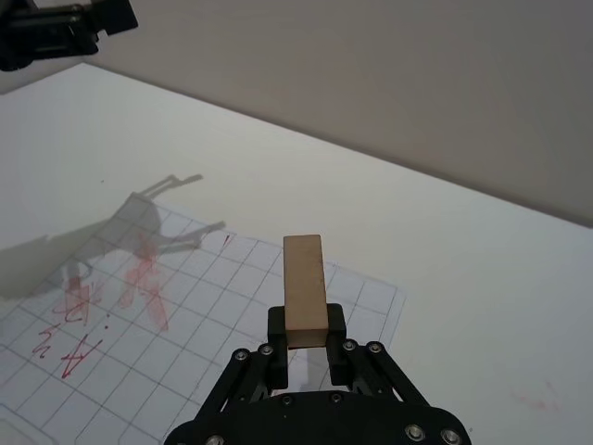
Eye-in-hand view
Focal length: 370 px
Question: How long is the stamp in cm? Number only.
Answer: 5.0

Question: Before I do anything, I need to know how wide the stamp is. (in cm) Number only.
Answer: 1.8

